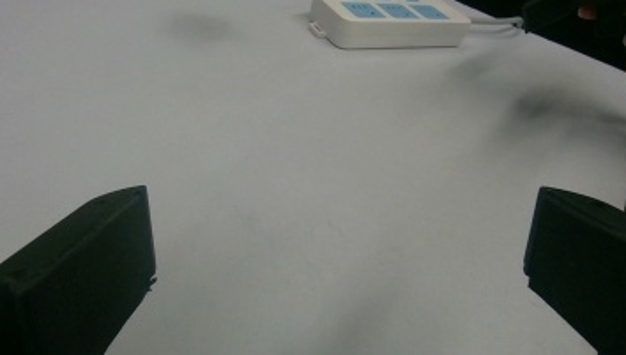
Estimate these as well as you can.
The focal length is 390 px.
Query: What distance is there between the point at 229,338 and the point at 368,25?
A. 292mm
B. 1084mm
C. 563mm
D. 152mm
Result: A
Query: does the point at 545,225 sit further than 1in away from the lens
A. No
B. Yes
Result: B
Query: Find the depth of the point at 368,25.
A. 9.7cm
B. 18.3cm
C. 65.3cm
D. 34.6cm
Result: D
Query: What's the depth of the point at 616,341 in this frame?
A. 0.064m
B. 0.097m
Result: A
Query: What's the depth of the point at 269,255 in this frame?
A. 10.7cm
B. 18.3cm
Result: B
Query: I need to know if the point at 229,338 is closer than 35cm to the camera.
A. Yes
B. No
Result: A
